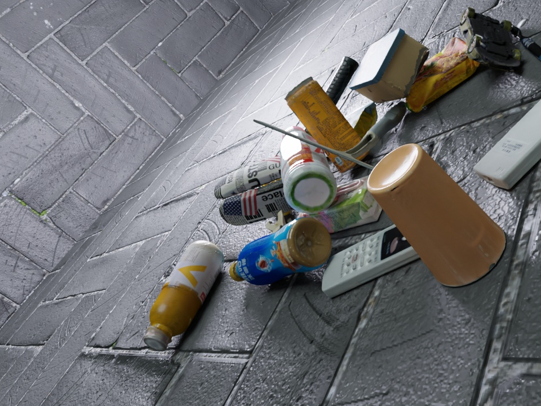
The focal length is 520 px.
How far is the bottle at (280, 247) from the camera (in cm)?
69.3
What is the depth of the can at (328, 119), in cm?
78.8
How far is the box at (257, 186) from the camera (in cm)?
82.6
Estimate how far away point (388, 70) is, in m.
0.772
